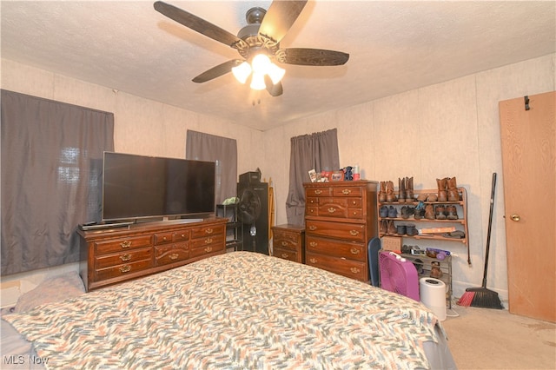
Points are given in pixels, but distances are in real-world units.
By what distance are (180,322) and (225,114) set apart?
11.0 feet

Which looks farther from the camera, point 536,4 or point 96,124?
point 96,124

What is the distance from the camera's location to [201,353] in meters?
0.80

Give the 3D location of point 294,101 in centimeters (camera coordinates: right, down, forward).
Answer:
(23, -121, 327)

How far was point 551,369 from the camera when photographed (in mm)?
1582

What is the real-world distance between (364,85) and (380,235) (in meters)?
1.95

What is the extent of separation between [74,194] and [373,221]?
3673 millimetres

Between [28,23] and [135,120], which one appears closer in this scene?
[28,23]

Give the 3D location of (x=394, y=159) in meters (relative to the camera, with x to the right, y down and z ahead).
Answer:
(1.62, -0.36, 3.14)

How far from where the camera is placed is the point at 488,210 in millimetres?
2547

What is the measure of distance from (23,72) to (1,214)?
145cm

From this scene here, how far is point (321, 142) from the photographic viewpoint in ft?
12.5

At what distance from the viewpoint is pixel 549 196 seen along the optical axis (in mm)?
2184

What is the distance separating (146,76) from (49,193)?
162cm

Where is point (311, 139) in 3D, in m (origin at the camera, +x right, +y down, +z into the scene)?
(0.58, -0.79, 3.93)

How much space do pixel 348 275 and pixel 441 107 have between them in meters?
2.40

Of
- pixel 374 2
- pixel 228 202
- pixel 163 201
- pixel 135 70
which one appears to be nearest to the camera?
pixel 374 2

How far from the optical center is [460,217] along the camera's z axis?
2.71 meters

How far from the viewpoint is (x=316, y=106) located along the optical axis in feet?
11.5

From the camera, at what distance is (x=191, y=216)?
132 inches

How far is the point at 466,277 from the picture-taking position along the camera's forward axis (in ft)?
8.67

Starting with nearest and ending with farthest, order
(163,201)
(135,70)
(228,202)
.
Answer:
(135,70), (163,201), (228,202)

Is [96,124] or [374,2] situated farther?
[96,124]
